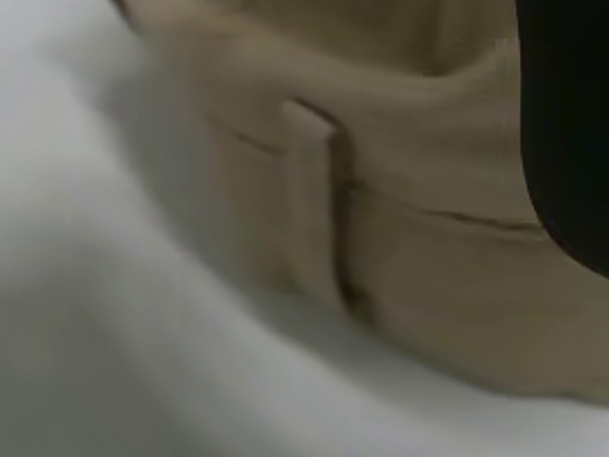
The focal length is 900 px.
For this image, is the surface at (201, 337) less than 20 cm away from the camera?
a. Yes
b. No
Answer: b
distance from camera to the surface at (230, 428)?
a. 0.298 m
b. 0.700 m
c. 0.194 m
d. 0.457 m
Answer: a
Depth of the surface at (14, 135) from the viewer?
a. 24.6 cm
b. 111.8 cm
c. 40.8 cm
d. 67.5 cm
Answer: c
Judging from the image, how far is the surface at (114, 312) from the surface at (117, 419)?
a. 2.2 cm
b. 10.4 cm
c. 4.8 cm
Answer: c
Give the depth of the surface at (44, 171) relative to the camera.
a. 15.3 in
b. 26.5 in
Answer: a
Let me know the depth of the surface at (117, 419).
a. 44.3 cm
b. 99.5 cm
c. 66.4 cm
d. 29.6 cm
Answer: d
